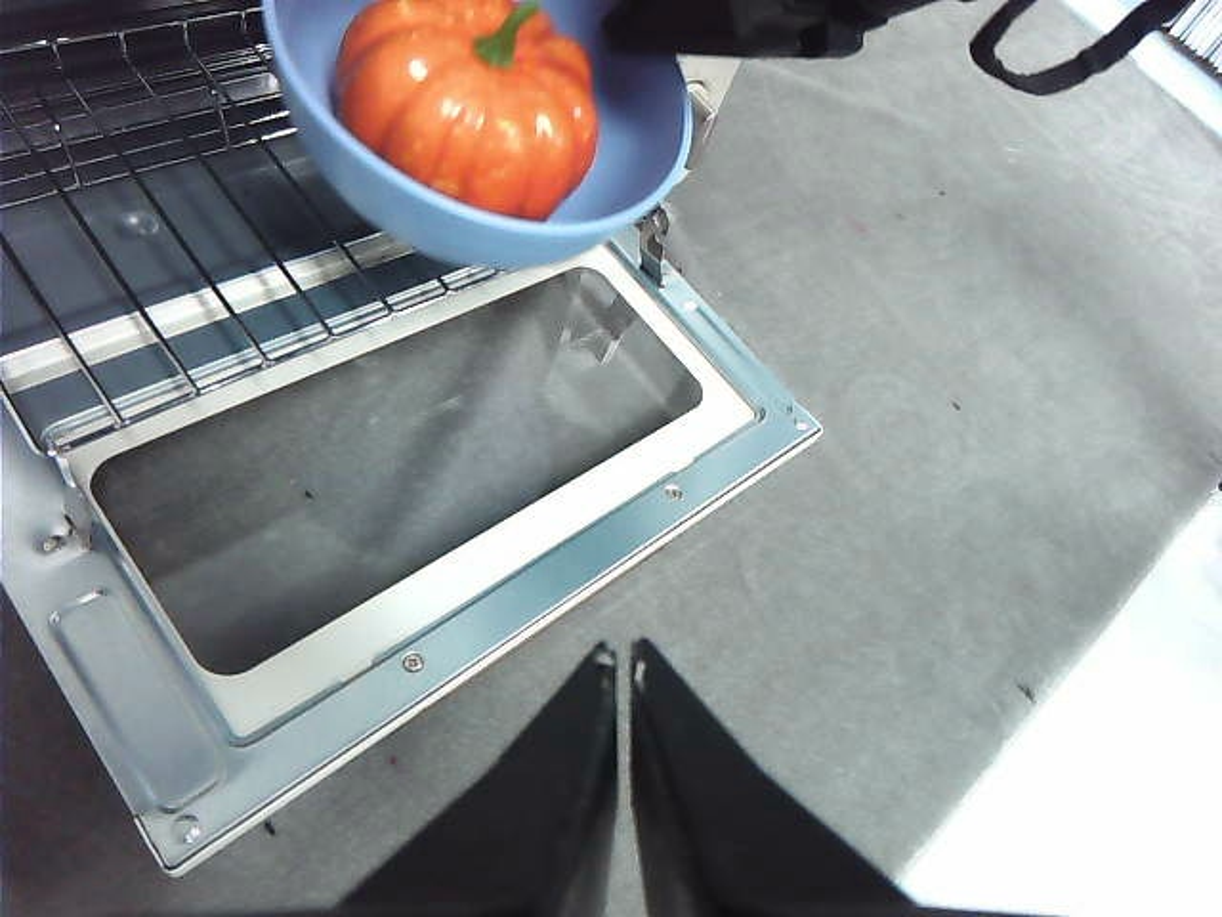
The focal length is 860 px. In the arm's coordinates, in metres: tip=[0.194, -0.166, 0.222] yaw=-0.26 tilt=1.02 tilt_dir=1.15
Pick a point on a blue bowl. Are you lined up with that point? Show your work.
Blue bowl: at (638, 90)
Spot straight below the gripper: (477, 894)
Offset right in the picture ≈ 0.017 m
Offset up in the picture ≈ 0.233 m
Picture right, in the arm's axes = (cos(yaw), sin(yaw)) = (cos(-0.26), sin(-0.26)) = (0.966, -0.257)
Picture up, in the arm's axes = (-sin(yaw), cos(yaw)) = (0.257, 0.966)
Move = offset right × picture right + offset up × picture up = 0.017 × (0.966, -0.257) + 0.233 × (0.257, 0.966) = (0.076, 0.221) m
New position = tip + move = (0.194, -0.166) + (0.076, 0.221) = (0.270, 0.055) m
Length of the move = √(0.076² + 0.221²) = 0.234 m
Lined up (within 0.02 m)? 0.234 ≥ 0.02, so no
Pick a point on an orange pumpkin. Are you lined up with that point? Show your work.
Orange pumpkin: at (468, 94)
Spot straight below the gripper: (477, 894)
Offset right in the picture ≈ -0.040 m
Offset up in the picture ≈ 0.182 m
Picture right, in the arm's axes = (cos(yaw), sin(yaw)) = (cos(-0.26), sin(-0.26)) = (0.966, -0.257)
Picture up, in the arm's axes = (-sin(yaw), cos(yaw)) = (0.257, 0.966)
Move = offset right × picture right + offset up × picture up = -0.040 × (0.966, -0.257) + 0.182 × (0.257, 0.966) = (0.008, 0.186) m
New position = tip + move = (0.194, -0.166) + (0.008, 0.186) = (0.202, 0.020) m
Length of the move = √(0.008² + 0.186²) = 0.186 m
Lined up (within 0.02 m)? 0.186 ≥ 0.02, so no
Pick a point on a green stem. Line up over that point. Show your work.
Green stem: at (499, 46)
Spot straight below the gripper: (477, 894)
Offset right in the picture ≈ -0.034 m (as if seen from straight overhead; perspective puts the point's pixel right of the landing spot)
Offset up in the picture ≈ 0.200 m
Picture right, in the arm's axes = (cos(yaw), sin(yaw)) = (cos(-0.26), sin(-0.26)) = (0.966, -0.257)
Picture up, in the arm's axes = (-sin(yaw), cos(yaw)) = (0.257, 0.966)
Move = offset right × picture right + offset up × picture up = -0.034 × (0.966, -0.257) + 0.200 × (0.257, 0.966) = (0.019, 0.202) m
New position = tip + move = (0.194, -0.166) + (0.019, 0.202) = (0.213, 0.036) m
Length of the move = √(0.019² + 0.202²) = 0.203 m
Lined up before moving (within 0.02 m)? 0.203 ≥ 0.02, so no
